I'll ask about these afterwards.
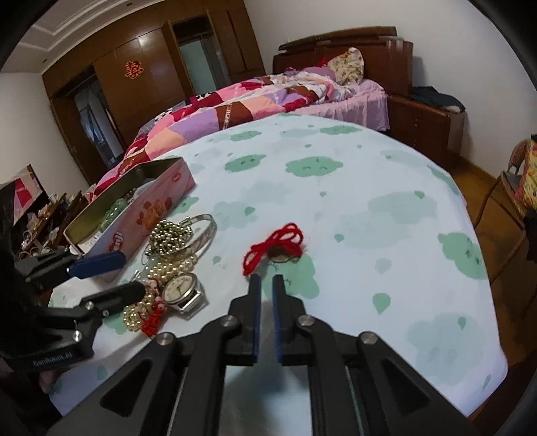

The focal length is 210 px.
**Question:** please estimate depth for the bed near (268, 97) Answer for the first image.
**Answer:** about 101.4 centimetres

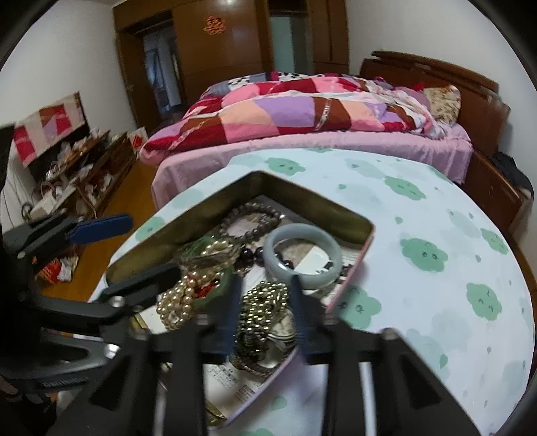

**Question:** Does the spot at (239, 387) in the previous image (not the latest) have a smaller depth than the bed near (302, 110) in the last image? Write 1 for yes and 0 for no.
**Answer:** 1

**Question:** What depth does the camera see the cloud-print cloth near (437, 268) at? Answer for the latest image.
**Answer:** about 15.8 centimetres

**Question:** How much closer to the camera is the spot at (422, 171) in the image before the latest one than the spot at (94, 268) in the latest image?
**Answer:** 83.4 centimetres

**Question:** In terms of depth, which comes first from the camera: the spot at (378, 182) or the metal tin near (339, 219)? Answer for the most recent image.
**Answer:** the metal tin near (339, 219)

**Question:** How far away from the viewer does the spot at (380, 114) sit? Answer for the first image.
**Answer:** about 109.8 centimetres

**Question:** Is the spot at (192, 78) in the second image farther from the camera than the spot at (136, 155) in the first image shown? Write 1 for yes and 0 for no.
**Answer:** 1

